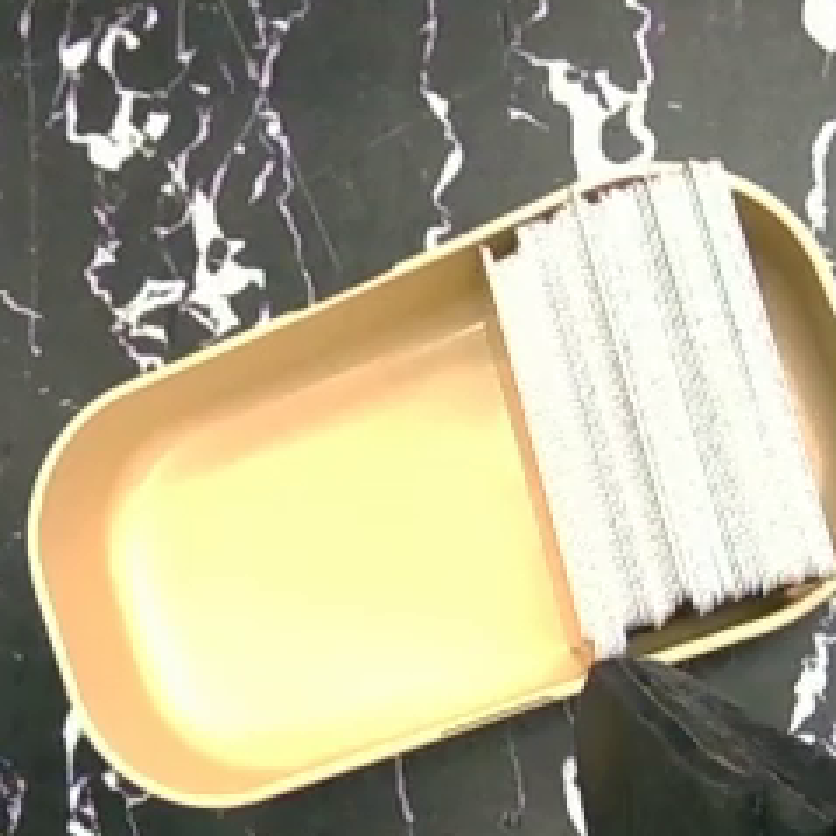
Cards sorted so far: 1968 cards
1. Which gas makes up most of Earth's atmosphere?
Nitrogen makes up most of Earth's atmosphere.
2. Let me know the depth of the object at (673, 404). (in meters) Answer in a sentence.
Along the camera's viewing axis, the object at (673, 404) is 0.268 m out.
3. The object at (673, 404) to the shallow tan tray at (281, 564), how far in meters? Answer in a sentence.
The vector from the object at (673, 404) to the shallow tan tray at (281, 564) has a length of 0.118 m.
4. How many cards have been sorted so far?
1968 cards
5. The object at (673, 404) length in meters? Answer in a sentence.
The longest visible dimension of the object at (673, 404) is 0.086 m.
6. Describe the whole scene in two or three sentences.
A yellowish-tan container with rounded ends lies at an angle on a black surface with white veining. A row of thin, pale, tightly packed items stands on edge toward its right end, while the left part is empty. A dark gripper tip reaches in from the lower right.
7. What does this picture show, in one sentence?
It shows a tan, round-ended container partly filled with a stack of thin whitish items, seen from above on a dark marbled surface.
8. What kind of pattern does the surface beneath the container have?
White marble-like veins on black
